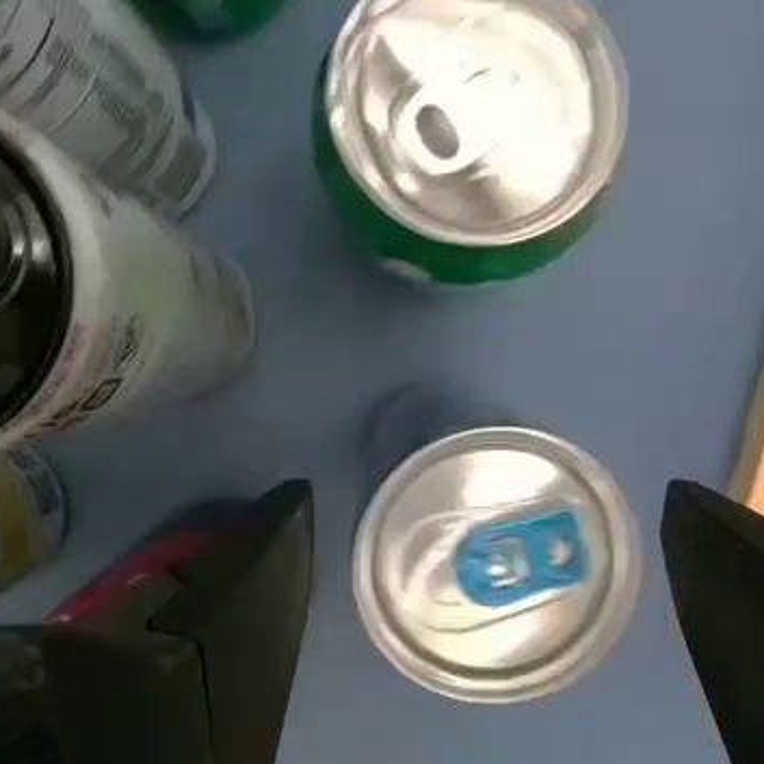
hand move to the green can near (x=472, y=130) ... Left by 0 inches; up by 2 inches; forward by 1 inch
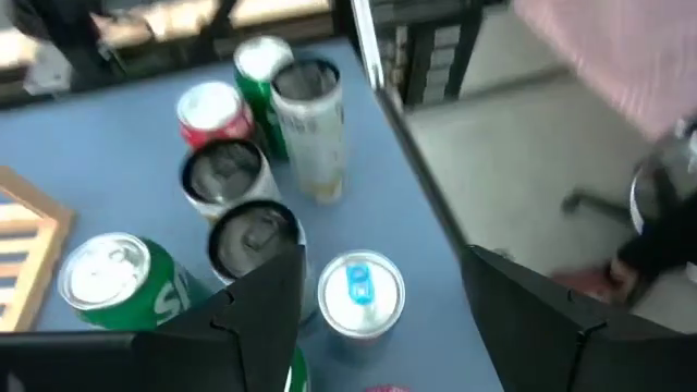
hand move to the blue-topped can near (x=362, y=293) ... Left by 0 inches; down by 3 inches; forward by 3 inches
